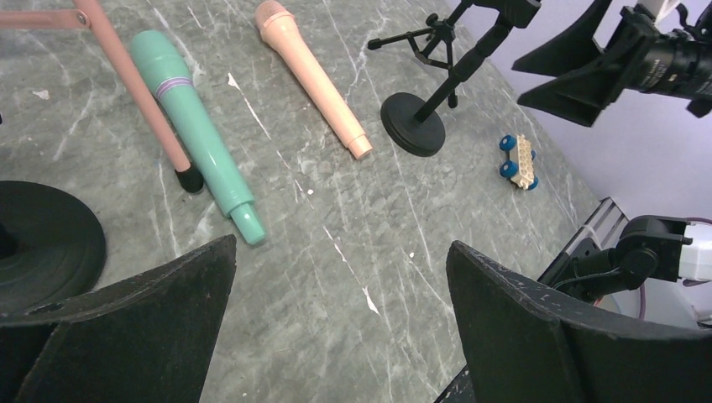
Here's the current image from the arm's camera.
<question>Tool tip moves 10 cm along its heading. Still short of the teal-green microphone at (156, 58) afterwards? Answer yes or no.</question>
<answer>Yes.</answer>
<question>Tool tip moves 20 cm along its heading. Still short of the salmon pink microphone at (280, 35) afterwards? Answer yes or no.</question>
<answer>Yes.</answer>
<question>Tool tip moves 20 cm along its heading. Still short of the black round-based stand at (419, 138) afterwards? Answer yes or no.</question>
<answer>Yes.</answer>
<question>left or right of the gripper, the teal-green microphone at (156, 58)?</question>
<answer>left</answer>
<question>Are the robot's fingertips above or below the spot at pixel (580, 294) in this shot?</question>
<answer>Above.</answer>
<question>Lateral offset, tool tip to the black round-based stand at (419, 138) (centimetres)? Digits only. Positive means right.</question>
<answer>9.5</answer>
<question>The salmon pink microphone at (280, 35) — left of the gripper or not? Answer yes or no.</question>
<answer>Yes.</answer>
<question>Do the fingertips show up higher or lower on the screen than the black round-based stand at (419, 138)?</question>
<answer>Lower.</answer>
